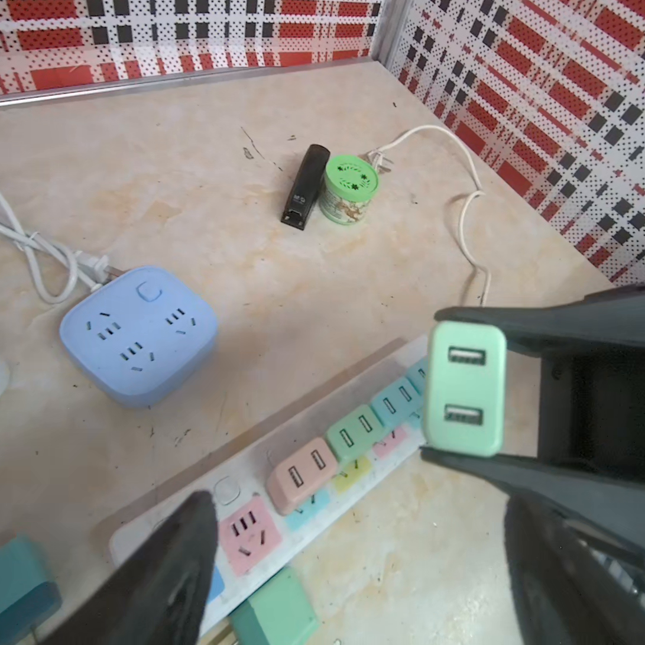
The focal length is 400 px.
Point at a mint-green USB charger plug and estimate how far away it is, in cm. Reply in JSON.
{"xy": [463, 389], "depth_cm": 13.1}
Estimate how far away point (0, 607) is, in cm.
22.4
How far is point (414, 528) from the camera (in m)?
0.34
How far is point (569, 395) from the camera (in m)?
0.18
